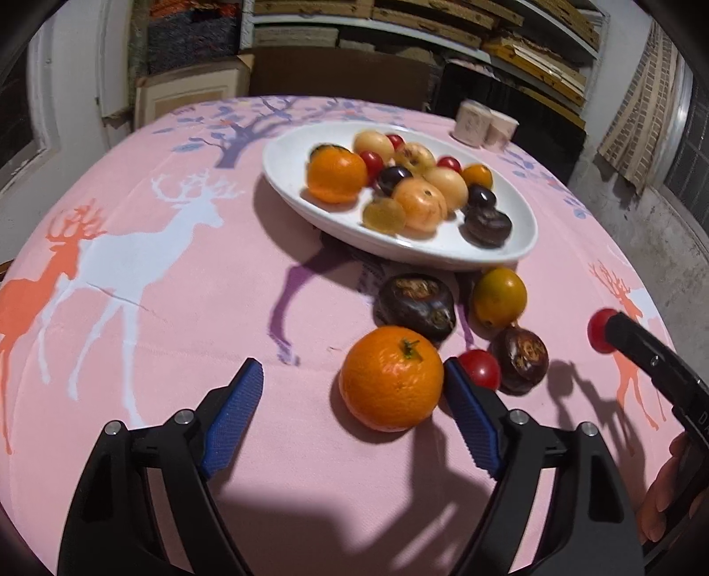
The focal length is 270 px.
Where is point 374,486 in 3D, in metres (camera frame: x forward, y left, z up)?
(0.097, -0.011, -0.085)

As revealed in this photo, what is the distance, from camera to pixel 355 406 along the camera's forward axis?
103 mm

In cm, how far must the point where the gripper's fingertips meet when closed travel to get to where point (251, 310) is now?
6.2

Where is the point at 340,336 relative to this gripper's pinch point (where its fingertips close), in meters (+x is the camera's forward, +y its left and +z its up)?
(0.014, 0.005, 0.011)

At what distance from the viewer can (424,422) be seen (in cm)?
11.9

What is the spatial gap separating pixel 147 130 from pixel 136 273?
385mm

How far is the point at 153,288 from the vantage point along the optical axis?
14.0cm

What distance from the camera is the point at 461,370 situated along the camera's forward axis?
0.101 m

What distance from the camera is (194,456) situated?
0.058m

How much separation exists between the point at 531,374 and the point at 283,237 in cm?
18.2

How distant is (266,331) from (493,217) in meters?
0.189

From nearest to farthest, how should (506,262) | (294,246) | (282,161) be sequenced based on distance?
(506,262), (294,246), (282,161)

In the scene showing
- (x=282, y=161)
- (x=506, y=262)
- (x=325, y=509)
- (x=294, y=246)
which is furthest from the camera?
(x=282, y=161)

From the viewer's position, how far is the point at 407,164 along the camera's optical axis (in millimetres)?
238

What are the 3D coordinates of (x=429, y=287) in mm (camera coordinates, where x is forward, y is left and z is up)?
(149, -45, 2)

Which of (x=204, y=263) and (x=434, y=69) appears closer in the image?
(x=204, y=263)

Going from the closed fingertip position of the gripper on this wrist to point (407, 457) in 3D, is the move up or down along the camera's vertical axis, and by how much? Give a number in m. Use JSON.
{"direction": "down", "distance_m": 0.041}

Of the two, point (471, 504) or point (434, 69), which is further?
point (434, 69)

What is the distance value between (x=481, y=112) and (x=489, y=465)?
54.6 cm

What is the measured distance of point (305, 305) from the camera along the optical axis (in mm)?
154

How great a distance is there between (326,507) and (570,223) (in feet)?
1.494

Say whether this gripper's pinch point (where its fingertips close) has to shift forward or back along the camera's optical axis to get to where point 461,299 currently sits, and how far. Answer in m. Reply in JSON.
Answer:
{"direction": "forward", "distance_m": 0.043}

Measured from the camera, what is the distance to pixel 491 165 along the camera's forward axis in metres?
0.391

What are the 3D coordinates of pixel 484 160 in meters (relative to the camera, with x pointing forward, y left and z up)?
(0.402, -0.239, 0.235)

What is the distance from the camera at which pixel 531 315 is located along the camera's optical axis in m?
0.178

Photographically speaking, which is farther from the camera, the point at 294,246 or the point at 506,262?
the point at 294,246

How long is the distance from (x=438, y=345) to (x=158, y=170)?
320 mm
